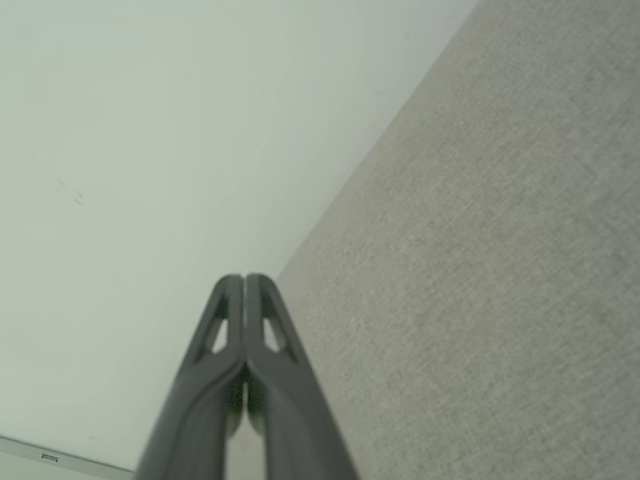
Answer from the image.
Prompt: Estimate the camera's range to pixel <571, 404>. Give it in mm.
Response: 184mm

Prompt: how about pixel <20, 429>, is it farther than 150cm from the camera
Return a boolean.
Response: false

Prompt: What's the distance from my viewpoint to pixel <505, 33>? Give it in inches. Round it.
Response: 13in

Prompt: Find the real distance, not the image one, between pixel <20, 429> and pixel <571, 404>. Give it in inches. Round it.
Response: 43in

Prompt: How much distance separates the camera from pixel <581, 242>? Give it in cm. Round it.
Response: 21cm

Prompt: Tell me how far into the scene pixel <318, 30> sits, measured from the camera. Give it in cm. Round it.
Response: 56cm

